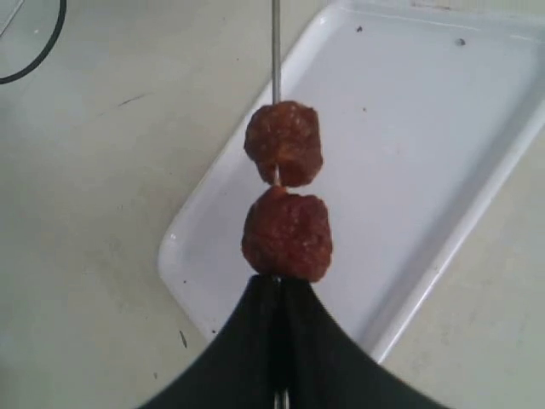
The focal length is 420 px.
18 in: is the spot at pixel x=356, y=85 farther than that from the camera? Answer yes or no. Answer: No.
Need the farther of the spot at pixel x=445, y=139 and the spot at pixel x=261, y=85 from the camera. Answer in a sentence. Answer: The spot at pixel x=261, y=85 is further.
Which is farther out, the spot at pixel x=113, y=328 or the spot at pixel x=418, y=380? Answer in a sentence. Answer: It's the spot at pixel x=113, y=328.
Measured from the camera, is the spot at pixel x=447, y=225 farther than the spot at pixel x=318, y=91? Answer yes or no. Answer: No.
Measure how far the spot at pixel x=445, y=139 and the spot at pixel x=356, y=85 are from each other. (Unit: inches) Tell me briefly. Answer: Approximately 3.1 in.
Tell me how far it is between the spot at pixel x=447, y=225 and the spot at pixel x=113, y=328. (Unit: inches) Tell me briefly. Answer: About 10.4 in.
